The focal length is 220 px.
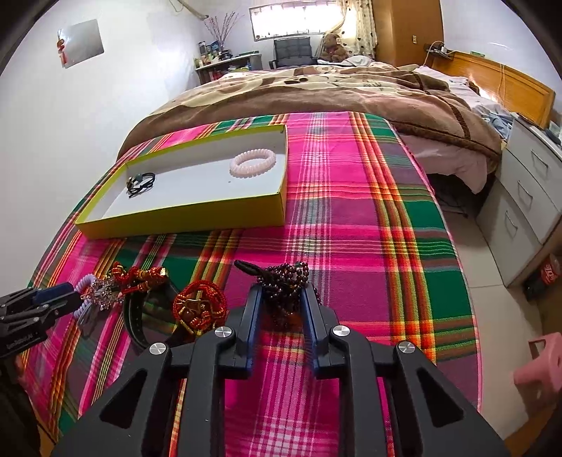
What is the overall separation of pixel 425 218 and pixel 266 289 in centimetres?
14.8

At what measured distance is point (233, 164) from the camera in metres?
0.242

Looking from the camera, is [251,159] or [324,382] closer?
[324,382]

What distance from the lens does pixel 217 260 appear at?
16.2 centimetres

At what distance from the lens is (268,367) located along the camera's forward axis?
10.6 cm

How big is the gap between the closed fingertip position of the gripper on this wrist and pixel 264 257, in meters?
0.038

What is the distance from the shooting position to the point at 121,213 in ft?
0.766

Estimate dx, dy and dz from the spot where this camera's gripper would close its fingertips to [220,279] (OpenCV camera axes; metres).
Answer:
(-0.044, -0.005, 0.022)

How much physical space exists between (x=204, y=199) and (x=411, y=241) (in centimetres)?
19.9

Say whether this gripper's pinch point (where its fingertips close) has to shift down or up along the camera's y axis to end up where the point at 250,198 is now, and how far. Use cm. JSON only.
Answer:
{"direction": "up", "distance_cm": 6.3}

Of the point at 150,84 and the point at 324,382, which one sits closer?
the point at 324,382

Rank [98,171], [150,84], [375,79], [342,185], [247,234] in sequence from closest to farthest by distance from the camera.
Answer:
1. [247,234]
2. [342,185]
3. [375,79]
4. [98,171]
5. [150,84]

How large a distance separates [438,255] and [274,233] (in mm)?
133

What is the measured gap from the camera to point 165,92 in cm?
157.7

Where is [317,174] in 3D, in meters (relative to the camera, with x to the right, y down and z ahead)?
(0.040, -0.065, 0.219)

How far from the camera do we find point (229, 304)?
13.7cm

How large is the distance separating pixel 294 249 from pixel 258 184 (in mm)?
92

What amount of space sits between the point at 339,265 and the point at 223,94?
0.971 meters

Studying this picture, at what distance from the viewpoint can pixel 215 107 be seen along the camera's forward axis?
2.269 feet

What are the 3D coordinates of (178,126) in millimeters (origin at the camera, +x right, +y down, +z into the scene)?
(-380, -411, 675)

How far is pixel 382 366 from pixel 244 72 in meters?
2.113

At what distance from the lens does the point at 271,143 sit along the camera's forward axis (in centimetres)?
26.1

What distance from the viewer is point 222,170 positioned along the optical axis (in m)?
0.249

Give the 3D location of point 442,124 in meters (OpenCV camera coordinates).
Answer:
(0.570, -0.389, 0.516)

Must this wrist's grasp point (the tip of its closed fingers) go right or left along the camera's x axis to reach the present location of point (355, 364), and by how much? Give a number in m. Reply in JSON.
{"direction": "right", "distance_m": 0.024}

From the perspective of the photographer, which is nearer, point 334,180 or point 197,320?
point 197,320

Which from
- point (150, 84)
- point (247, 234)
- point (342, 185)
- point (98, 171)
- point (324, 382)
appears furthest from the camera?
point (150, 84)
